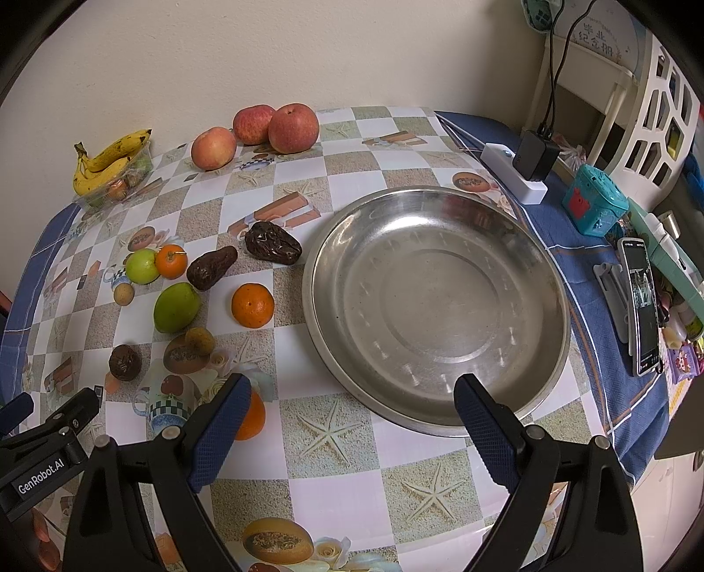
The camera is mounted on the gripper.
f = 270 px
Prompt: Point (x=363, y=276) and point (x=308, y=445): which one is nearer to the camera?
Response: point (x=308, y=445)

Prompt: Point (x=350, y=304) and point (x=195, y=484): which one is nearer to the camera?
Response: point (x=195, y=484)

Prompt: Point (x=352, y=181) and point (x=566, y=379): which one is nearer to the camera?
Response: point (x=566, y=379)

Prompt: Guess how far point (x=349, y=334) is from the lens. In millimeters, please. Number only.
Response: 208

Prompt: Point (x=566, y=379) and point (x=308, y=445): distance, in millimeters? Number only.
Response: 229

